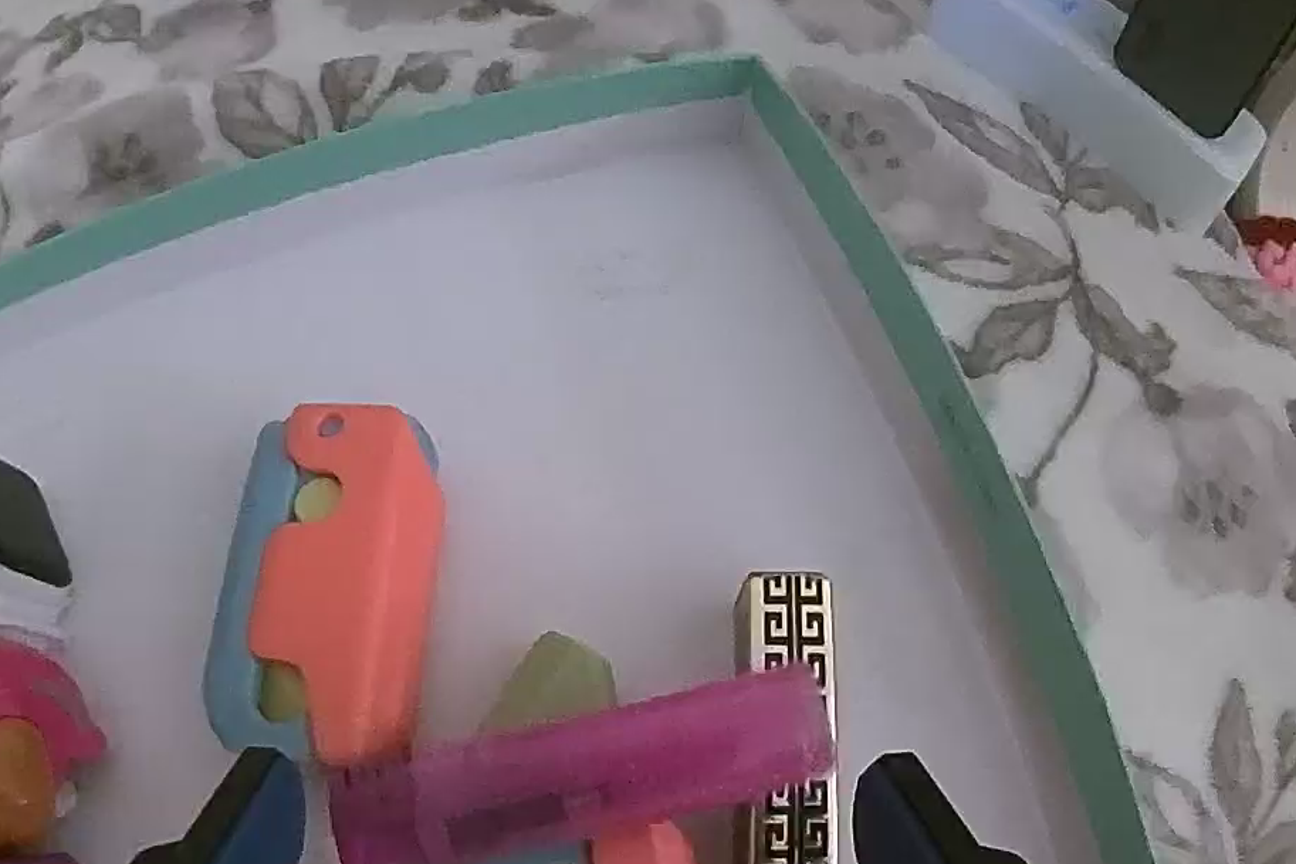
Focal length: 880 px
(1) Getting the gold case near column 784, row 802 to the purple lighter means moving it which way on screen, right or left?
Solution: Left
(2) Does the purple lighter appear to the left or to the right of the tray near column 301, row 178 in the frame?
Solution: Right
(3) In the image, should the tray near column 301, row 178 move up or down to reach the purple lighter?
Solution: Down
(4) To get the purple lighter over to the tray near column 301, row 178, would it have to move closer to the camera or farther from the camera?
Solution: Farther
